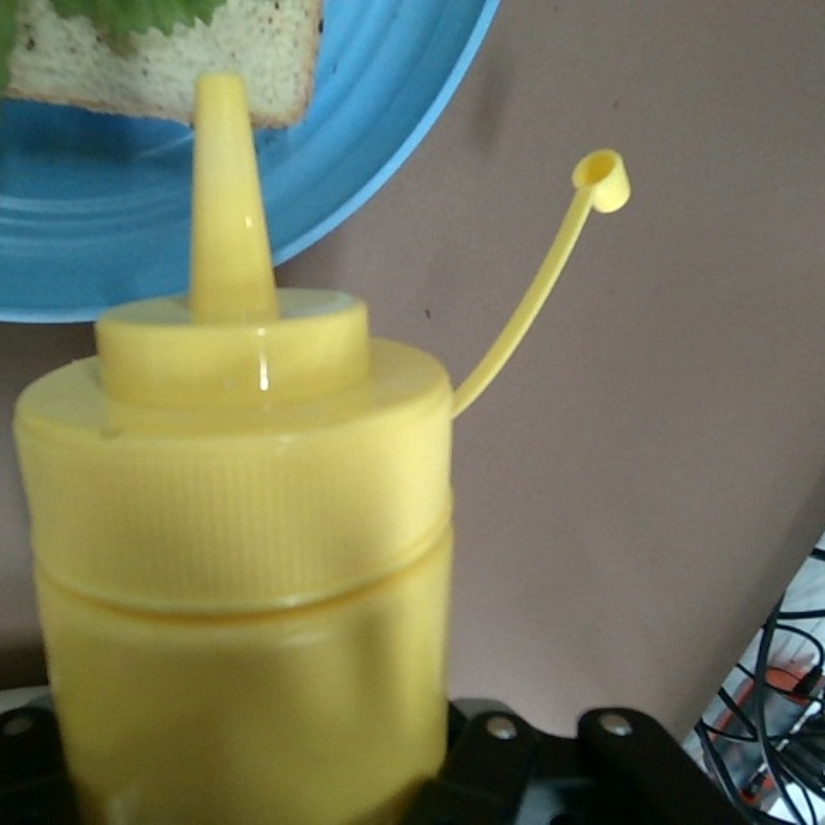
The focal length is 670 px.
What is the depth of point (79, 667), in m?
0.079
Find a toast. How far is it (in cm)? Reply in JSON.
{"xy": [121, 59], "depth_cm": 13.9}
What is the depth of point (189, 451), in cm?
6.1
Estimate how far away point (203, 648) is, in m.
0.067
